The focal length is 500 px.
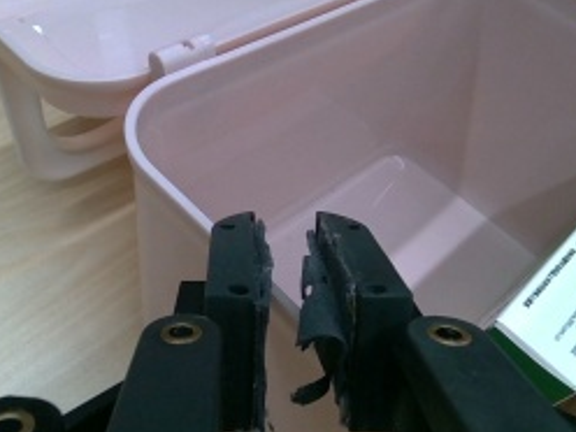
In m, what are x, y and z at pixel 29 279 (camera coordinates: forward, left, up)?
(0.228, 0.123, -0.030)

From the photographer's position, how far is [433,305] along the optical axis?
0.881ft

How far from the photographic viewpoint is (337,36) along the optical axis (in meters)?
0.195

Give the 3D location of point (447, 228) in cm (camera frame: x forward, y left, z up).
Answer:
(30.3, -9.2, -0.8)

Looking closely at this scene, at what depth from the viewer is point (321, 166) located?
0.868 feet

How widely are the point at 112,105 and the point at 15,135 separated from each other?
0.089 metres

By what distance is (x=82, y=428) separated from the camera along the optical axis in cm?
6.3

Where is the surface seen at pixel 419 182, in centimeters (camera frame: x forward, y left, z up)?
(32.1, -8.0, 2.1)

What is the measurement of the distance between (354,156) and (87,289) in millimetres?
160

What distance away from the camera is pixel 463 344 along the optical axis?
0.228 ft

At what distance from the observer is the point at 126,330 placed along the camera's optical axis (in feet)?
0.734

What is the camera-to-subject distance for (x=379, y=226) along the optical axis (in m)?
0.293

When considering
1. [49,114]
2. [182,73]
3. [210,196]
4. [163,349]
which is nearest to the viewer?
[163,349]

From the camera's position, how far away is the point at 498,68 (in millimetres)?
266

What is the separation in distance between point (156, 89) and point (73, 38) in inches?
3.53

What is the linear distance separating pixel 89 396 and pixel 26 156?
11.2 centimetres

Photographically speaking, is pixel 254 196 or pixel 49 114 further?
pixel 49 114

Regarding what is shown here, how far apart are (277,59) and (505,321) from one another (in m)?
0.111

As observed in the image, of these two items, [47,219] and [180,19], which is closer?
[180,19]

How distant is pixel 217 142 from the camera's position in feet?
0.587

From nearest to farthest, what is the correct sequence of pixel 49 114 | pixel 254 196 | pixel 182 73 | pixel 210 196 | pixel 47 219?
pixel 182 73 → pixel 210 196 → pixel 254 196 → pixel 47 219 → pixel 49 114

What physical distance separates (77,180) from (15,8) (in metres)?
0.092
